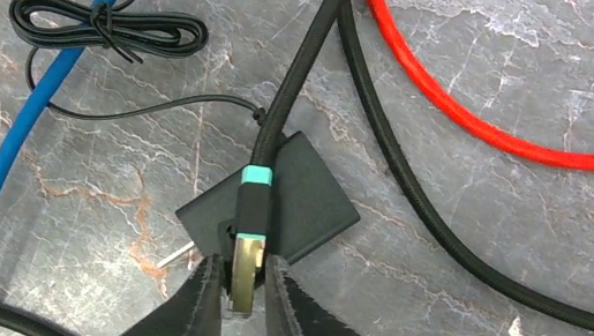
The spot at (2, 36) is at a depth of 18.7 cm.
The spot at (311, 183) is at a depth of 15.8 cm.
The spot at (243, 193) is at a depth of 14.2 cm.
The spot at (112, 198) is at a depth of 17.8 cm.
